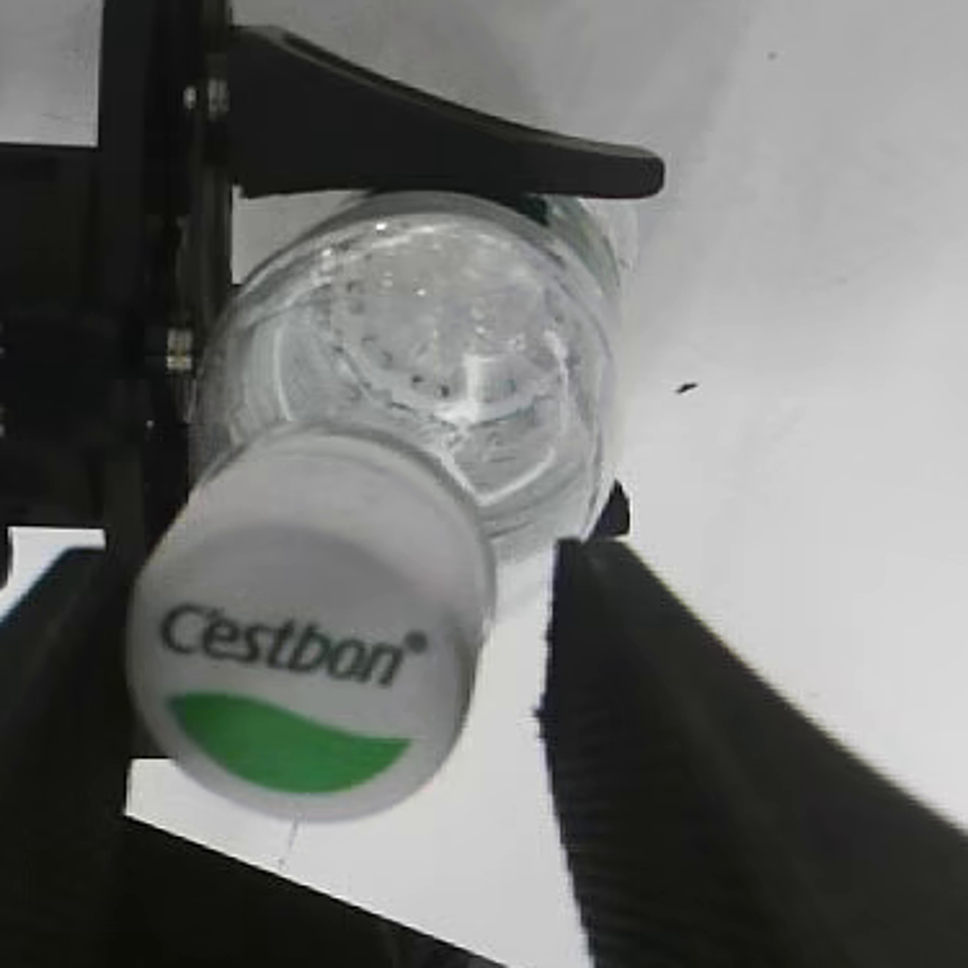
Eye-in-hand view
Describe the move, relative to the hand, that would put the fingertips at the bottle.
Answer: 0 mm to the right, 16 mm up and 10 mm back
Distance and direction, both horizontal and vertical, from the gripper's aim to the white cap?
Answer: 3 mm to the left and 12 mm up
